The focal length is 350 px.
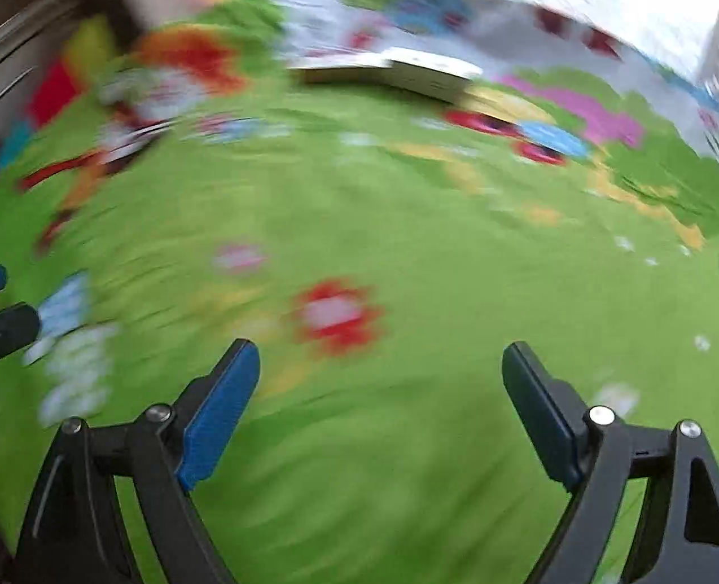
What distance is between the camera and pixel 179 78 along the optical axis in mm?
251

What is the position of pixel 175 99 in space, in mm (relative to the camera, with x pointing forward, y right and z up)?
(252, -175, 171)

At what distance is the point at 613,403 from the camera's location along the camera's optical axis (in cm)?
10.6

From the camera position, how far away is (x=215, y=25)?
0.251m

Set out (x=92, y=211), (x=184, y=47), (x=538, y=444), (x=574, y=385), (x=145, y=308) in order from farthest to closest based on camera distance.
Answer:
(x=184, y=47) > (x=92, y=211) > (x=145, y=308) > (x=574, y=385) > (x=538, y=444)

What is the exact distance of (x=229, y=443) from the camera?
112mm

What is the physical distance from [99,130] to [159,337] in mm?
239

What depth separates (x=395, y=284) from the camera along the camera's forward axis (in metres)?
0.144

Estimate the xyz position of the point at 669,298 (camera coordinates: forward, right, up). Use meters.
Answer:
(0.124, 0.156, -0.010)

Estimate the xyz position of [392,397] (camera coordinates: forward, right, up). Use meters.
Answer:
(0.119, 0.011, -0.038)

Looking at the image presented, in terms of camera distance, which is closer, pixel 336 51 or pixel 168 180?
pixel 168 180

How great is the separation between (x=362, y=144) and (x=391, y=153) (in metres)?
0.020

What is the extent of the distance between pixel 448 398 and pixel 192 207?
0.539ft

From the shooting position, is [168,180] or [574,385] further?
[168,180]

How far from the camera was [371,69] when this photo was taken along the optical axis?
237 mm

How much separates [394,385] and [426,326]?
0.027 m

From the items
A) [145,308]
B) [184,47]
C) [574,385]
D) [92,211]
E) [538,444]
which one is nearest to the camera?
[538,444]

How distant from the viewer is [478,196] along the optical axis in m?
0.168

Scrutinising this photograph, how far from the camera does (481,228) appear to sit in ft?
0.514

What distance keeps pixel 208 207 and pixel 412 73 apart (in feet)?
0.586

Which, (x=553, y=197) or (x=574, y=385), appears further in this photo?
(x=553, y=197)

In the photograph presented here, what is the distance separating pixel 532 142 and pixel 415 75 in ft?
0.340

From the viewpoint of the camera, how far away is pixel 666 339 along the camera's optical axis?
114 millimetres
